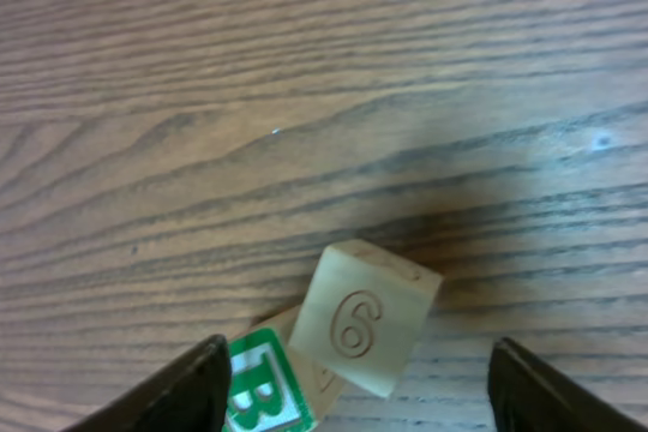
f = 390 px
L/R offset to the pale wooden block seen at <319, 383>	Left: 0.01 metres.
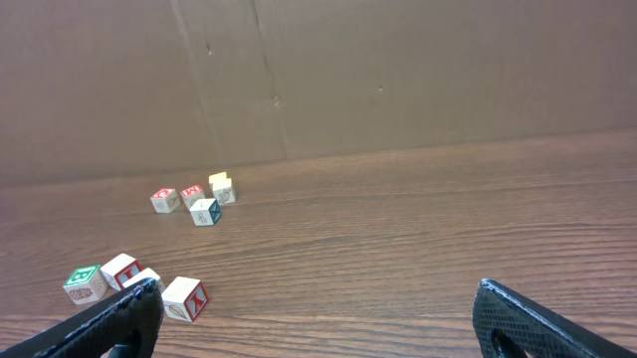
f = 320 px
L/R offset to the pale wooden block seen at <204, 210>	Left: 0.16 metres.
